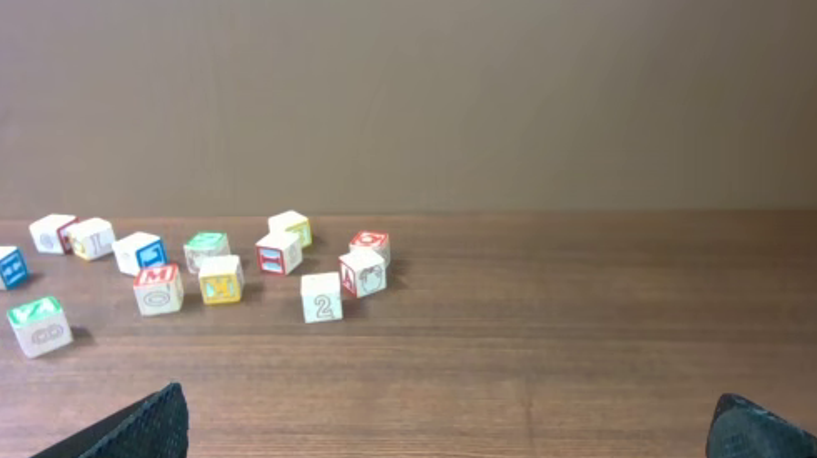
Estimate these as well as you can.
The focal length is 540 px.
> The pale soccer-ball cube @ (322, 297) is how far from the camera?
43.1 centimetres
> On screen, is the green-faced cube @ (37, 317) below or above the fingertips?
above
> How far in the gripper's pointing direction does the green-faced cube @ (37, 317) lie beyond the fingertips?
25.6 centimetres
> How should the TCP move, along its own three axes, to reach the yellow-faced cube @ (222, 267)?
left by 19.5 centimetres; down by 15.6 centimetres; forward by 33.1 centimetres
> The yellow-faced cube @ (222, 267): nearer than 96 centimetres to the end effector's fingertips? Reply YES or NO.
YES
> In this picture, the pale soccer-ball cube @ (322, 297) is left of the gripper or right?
left
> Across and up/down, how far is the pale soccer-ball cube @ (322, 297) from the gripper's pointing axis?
left by 10.2 centimetres; down by 16.3 centimetres
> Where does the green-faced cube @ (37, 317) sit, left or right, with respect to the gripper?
left
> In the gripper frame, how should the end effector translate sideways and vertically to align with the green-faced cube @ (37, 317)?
left by 30.5 centimetres; down by 15.7 centimetres
